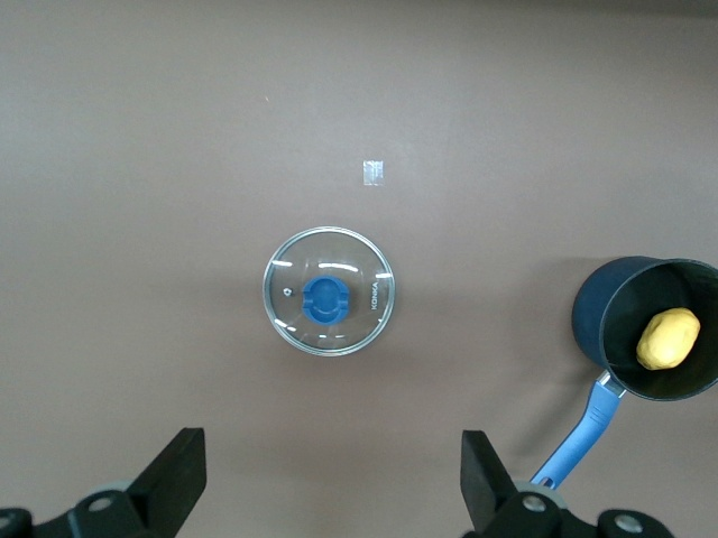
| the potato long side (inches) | 3.2 |
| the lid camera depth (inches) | 20.3 |
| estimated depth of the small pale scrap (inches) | 21.6 |
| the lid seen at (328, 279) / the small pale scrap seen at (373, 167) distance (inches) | 6.1 |
